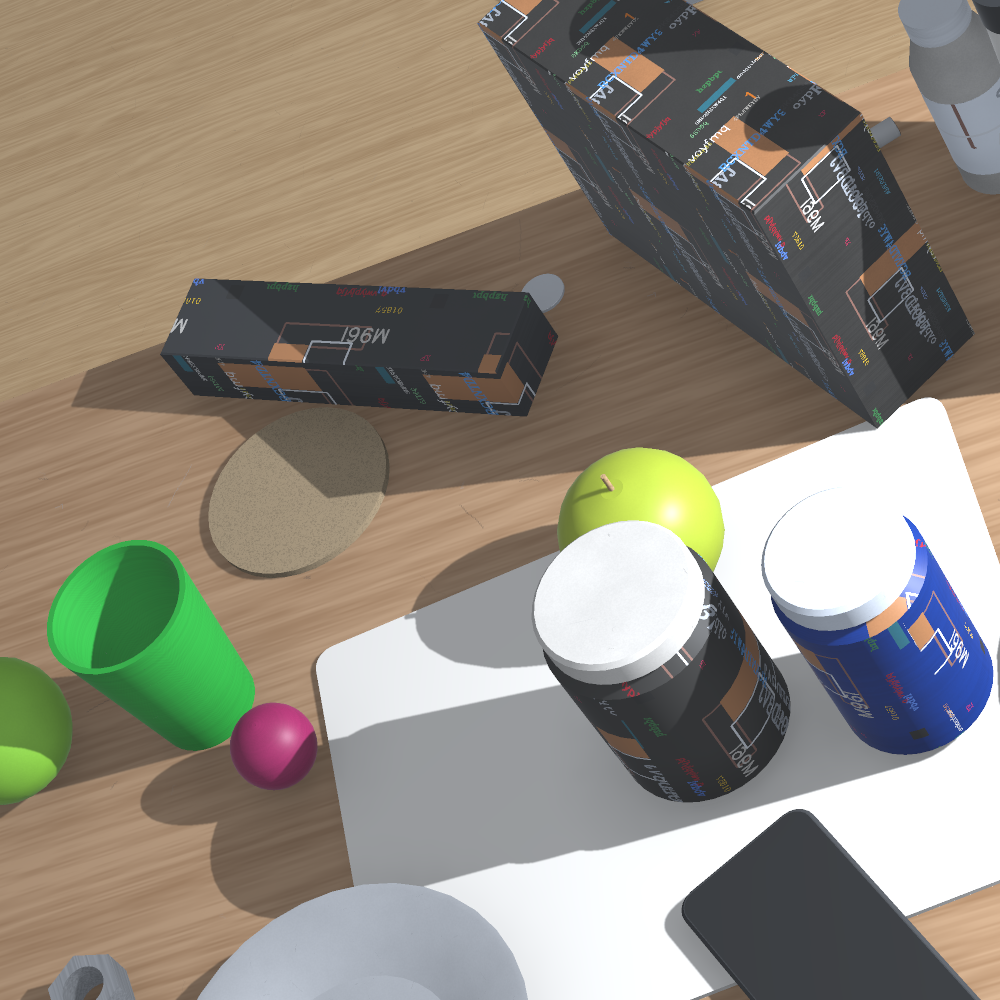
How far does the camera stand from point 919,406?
4.986 ft

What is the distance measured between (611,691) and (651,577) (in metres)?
0.049

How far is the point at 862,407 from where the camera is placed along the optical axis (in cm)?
151.3

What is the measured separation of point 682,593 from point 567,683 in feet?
0.209

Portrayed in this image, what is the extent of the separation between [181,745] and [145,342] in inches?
48.80

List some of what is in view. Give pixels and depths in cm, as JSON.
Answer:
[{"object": "cup", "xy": [176, 669], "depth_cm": 152.7}, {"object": "coin", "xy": [545, 291], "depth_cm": 165.4}]

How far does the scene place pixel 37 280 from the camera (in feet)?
9.470

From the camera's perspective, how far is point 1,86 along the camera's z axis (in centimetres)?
305.1

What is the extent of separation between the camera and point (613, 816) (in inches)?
57.67

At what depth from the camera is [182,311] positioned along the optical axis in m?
1.698

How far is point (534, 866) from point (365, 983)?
0.089 meters

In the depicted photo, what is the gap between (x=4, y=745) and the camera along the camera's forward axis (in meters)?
1.565

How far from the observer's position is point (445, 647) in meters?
1.555

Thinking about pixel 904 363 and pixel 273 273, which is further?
pixel 273 273

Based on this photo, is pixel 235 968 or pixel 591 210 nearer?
pixel 235 968

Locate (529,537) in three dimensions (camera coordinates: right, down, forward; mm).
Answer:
(14, 17, 1574)

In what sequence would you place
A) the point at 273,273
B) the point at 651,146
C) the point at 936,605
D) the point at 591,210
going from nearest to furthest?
the point at 936,605, the point at 651,146, the point at 591,210, the point at 273,273

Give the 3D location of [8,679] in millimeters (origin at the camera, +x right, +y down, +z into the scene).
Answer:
(-229, 84, 1577)
